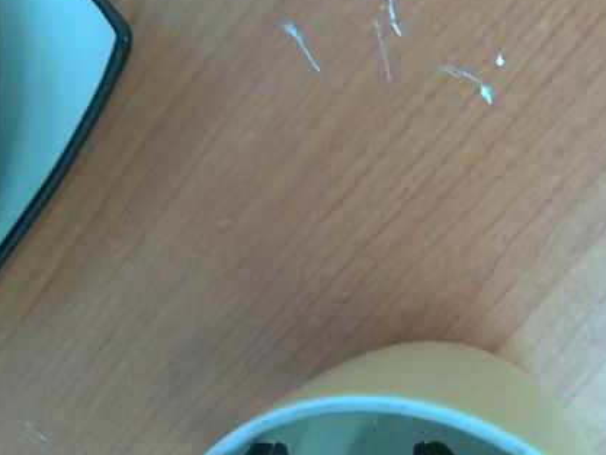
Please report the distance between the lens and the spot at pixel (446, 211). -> about 173 millimeters
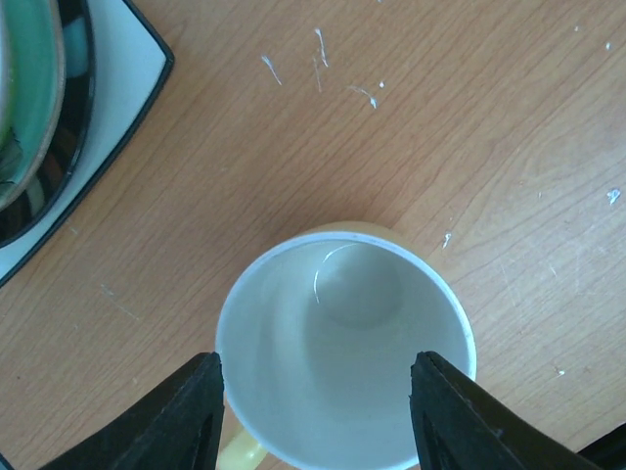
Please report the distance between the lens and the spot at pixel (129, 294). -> about 248 millimeters
